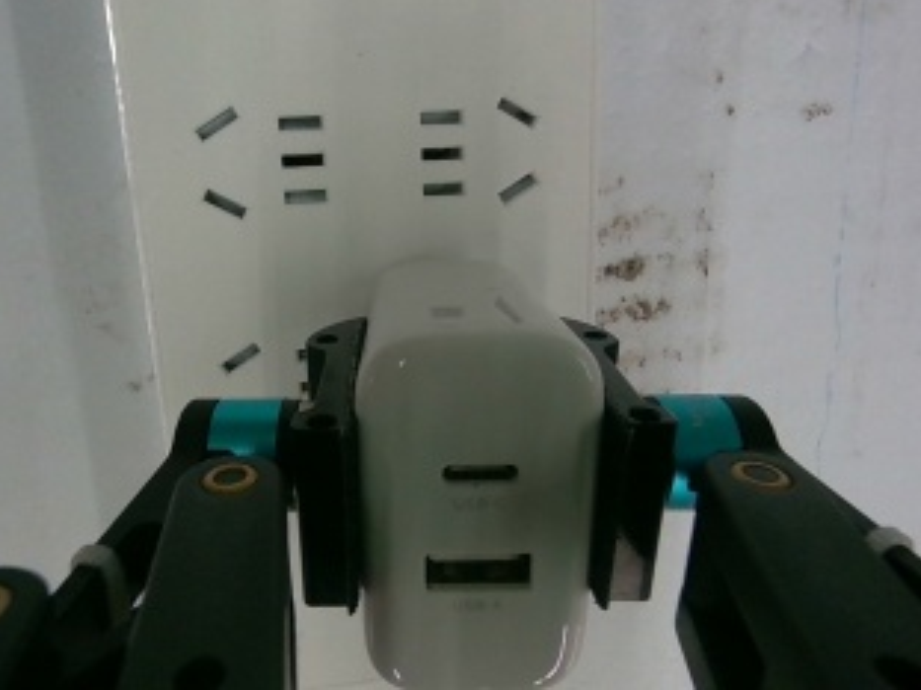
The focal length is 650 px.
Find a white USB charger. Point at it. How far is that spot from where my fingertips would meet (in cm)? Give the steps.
Where the fingertips would meet: at (438, 371), depth ≈ 11.2 cm
White USB charger: at (478, 498), depth ≈ 7.6 cm
Ahead = object depth - fingertip depth = 7.6 - 11.2 = -3.6 cm
Right of the fingertips ≈ 0.2 cm
Down from the fingertips ≈ 1.3 cm
Total distance = √(ahead² + right² + down²) = √((-3.6)² + 0.2² + 1.3²) = 3.8 cm
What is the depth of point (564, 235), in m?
0.125
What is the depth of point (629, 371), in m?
0.165
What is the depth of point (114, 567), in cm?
6.7
